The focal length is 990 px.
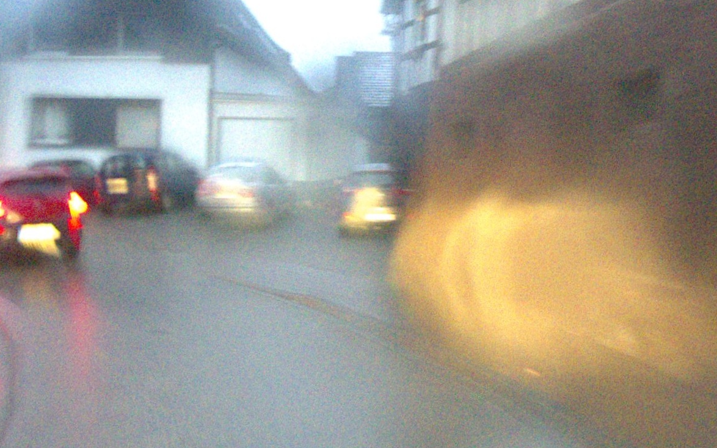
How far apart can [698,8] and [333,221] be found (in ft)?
46.5

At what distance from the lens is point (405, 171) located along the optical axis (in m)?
20.8

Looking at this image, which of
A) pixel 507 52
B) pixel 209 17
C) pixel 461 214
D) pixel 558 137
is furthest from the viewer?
pixel 209 17

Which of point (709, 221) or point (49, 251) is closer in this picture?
point (709, 221)

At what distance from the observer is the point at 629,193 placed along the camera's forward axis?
8124 millimetres

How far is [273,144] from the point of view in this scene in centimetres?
2851

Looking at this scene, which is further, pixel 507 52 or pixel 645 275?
pixel 507 52

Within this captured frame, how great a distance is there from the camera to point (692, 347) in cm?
707

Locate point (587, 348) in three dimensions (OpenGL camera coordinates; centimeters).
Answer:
(197, -102, -860)

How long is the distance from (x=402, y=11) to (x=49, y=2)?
1066 centimetres

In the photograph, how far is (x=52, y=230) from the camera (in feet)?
47.5

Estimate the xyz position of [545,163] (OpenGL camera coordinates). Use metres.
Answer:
(1.82, 0.57, -9.67)

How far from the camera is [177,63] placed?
28699mm

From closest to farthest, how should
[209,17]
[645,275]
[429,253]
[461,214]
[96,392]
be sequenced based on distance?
[96,392] → [645,275] → [461,214] → [429,253] → [209,17]

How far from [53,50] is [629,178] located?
24.6 meters

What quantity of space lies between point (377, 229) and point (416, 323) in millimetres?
11268

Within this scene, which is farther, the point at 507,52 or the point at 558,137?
the point at 507,52

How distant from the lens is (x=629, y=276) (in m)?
8.06

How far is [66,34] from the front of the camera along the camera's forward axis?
1142 inches

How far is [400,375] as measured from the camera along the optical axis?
7734mm

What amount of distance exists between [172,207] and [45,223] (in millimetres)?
10105

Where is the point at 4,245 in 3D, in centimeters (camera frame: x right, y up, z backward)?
(-513, -29, -1418)

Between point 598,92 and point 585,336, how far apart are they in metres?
2.03
